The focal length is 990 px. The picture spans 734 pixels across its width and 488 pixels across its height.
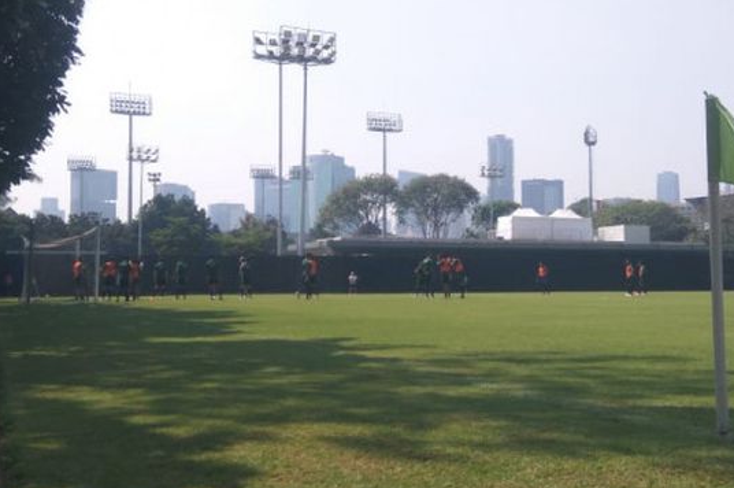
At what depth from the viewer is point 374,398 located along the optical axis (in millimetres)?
9693

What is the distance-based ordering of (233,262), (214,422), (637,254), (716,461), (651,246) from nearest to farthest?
(716,461) < (214,422) < (233,262) < (637,254) < (651,246)

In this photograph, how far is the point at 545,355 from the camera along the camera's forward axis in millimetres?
13772

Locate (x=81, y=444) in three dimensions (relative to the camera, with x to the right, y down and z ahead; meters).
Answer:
(-2.24, 1.58, 7.82)

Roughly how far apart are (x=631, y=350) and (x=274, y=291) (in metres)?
41.0

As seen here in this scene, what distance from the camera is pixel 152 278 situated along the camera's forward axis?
162 ft

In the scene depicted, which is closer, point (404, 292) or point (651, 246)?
point (404, 292)

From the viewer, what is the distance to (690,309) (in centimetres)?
2897

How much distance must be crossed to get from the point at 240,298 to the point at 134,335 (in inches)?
904

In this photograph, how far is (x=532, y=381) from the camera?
10.8 metres

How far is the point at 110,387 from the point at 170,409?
211 centimetres

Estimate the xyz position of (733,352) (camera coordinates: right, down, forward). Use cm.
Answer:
(520, 154, 1377)

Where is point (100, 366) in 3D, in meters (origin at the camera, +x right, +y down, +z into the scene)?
(-3.60, 1.66, 13.50)

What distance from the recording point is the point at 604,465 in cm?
633

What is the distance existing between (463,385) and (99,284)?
32.4 meters

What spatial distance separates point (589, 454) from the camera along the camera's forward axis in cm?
669

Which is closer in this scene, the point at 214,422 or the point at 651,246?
the point at 214,422

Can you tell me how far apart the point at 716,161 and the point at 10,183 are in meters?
21.1

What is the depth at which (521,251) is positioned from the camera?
64.0 metres

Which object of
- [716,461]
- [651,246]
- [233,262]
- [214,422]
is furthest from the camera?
[651,246]

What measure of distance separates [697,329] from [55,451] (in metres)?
14.5

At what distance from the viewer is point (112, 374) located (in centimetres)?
1247

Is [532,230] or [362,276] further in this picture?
[532,230]
